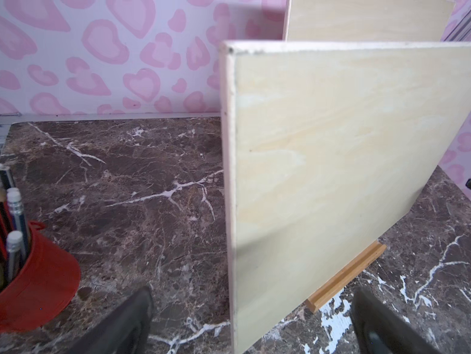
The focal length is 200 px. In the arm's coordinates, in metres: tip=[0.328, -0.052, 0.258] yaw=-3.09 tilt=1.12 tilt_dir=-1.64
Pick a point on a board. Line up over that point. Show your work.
Board: pixel (343, 119)
Where the gripper would land: (208, 325)
Gap right in the image ≈ 0.052 m
Gap up in the image ≈ 0.089 m
Image right, in the arm's axes = (cos(yaw), sin(yaw)) = (cos(-3.09), sin(-3.09)) = (-0.999, -0.052)
Image up, in the arm's axes = (-sin(yaw), cos(yaw)) = (0.052, -0.999)
Move = gap right · image right + gap up · image up = 0.052 · (-0.999, -0.052) + 0.089 · (0.052, -0.999) = (-0.047, -0.092) m
Target = tip + move = (0.328, -0.052) + (-0.047, -0.092) = (0.281, -0.144) m
Length of the move = √((-0.047)² + (-0.092)²) = 0.103 m
Lined up before the move (within 0.02 m)? 0.103 ≥ 0.02, so no
